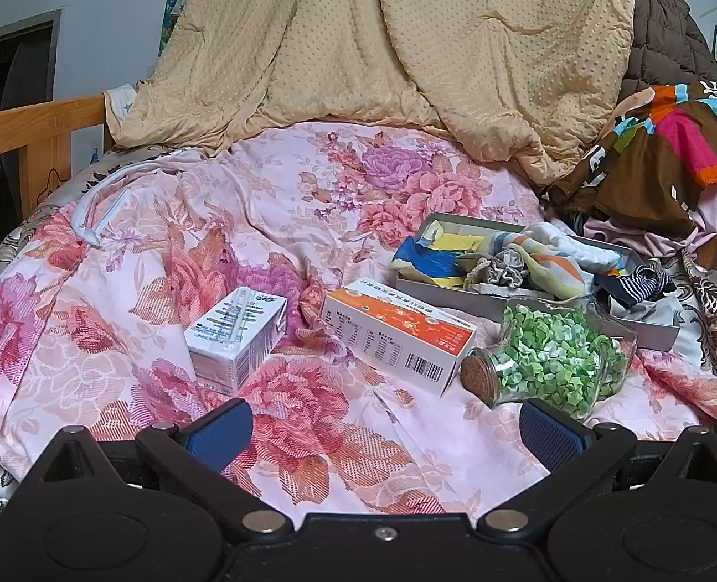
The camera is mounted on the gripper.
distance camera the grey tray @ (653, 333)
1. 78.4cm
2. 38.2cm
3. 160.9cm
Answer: 2
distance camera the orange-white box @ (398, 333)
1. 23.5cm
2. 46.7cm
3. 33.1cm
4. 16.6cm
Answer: 3
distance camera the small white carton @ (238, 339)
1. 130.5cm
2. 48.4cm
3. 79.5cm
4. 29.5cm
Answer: 4
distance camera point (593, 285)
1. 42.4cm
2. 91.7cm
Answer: 1
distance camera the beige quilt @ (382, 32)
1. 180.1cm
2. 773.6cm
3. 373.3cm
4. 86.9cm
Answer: 4
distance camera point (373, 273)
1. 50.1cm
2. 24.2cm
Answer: 1
